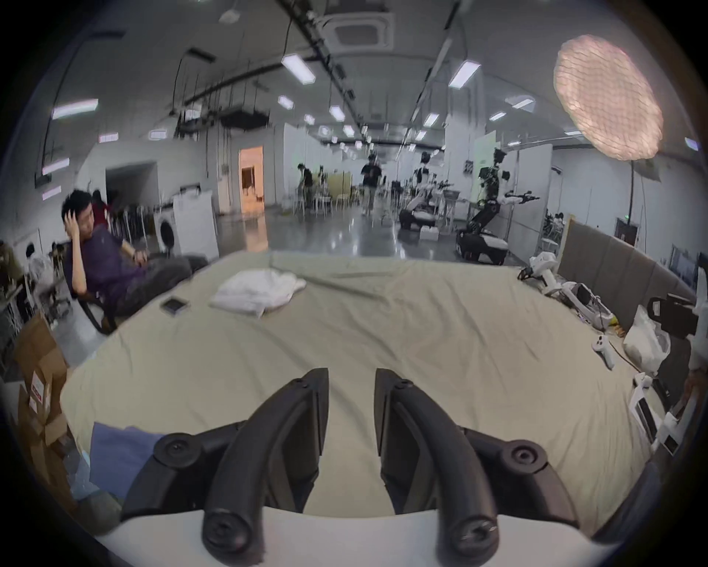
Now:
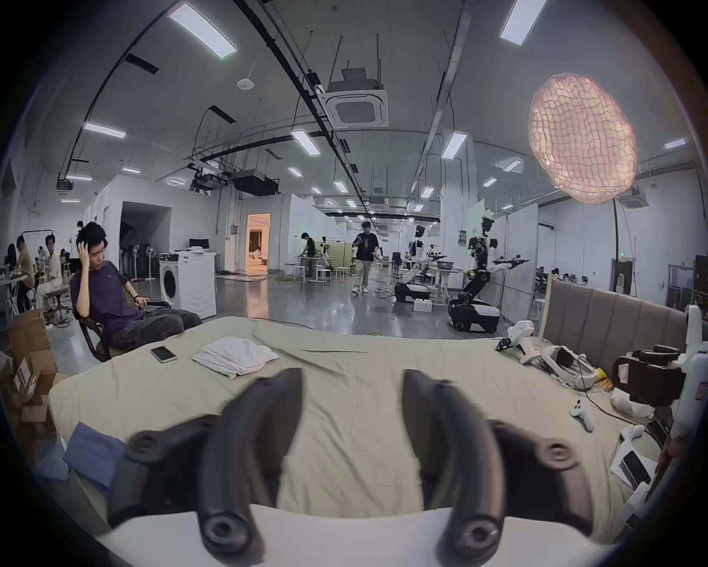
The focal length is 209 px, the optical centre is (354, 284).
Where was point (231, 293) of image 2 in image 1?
[229, 235]
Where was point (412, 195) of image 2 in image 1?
[414, 122]
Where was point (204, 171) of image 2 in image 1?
[187, 116]
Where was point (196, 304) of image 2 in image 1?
[197, 249]
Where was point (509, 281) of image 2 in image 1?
[517, 216]
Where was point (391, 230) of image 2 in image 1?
[389, 158]
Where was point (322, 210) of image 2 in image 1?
[316, 138]
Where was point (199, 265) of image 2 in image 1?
[196, 207]
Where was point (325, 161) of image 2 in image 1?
[319, 88]
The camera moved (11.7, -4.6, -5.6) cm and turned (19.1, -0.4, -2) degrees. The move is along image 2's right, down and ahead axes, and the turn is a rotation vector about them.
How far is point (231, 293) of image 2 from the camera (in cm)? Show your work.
Match in image 1: (229, 235)
Lens distortion: too large to triangulate
Depth ≈ 396.9 cm
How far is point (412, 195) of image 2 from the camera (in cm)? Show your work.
Match in image 1: (414, 122)
Lens distortion: too large to triangulate
Depth ≈ 696.8 cm
